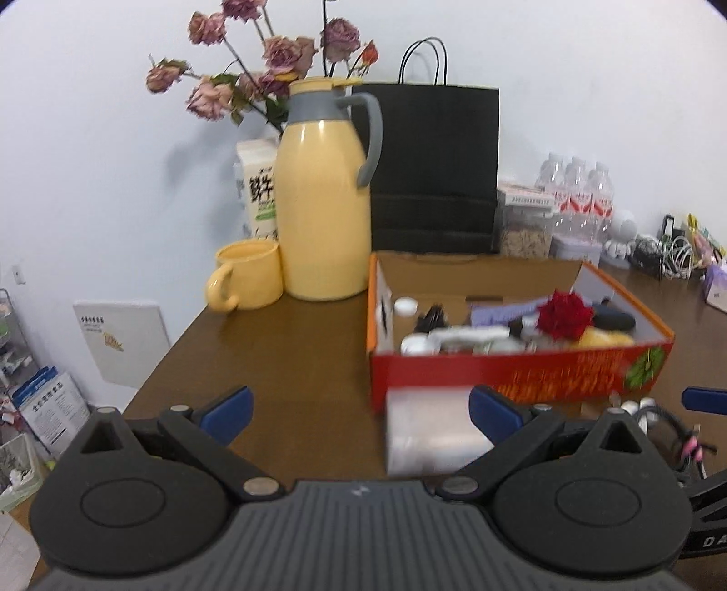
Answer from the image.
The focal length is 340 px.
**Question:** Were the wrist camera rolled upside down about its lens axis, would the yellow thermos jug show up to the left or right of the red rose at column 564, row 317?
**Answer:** Right

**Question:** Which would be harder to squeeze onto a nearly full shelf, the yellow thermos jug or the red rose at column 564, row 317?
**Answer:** The yellow thermos jug

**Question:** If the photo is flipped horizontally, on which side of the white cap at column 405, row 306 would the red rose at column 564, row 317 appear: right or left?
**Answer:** Left

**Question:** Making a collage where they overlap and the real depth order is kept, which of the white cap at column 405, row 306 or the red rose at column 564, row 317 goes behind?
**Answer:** The white cap

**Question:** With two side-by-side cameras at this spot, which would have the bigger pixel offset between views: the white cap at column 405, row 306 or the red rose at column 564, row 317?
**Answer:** The red rose

